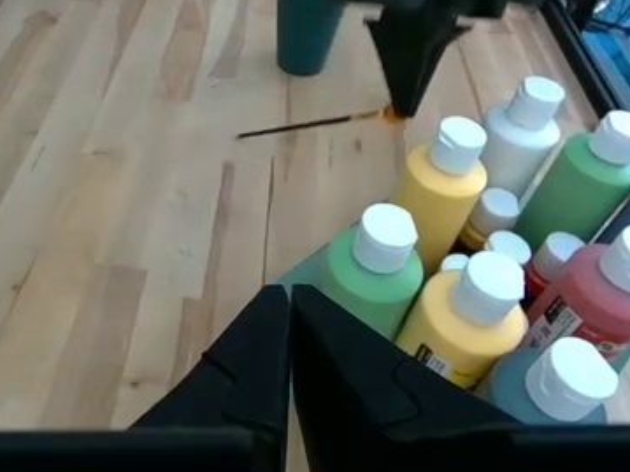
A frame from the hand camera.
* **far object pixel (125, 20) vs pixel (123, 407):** Pixel (125, 20)
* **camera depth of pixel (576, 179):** 38 cm
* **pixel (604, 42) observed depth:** 267 cm
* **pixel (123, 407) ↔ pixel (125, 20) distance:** 48 cm
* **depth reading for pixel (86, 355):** 37 cm
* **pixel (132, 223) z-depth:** 45 cm
